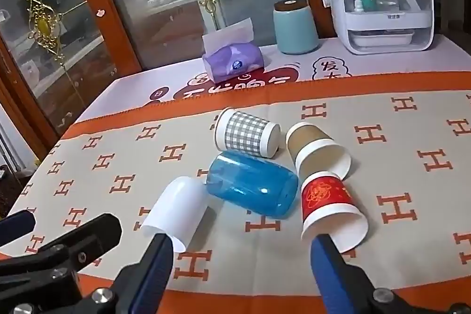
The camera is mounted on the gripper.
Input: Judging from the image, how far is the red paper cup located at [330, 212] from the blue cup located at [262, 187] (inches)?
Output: Approximately 3.8 in.
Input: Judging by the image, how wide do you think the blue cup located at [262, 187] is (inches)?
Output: Just about 2.5 in.
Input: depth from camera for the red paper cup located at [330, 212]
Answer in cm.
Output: That's 26.6 cm.
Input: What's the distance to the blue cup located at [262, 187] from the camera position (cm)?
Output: 33.8 cm from the camera.
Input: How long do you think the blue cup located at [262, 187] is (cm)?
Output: I make the blue cup located at [262, 187] about 11.4 cm.
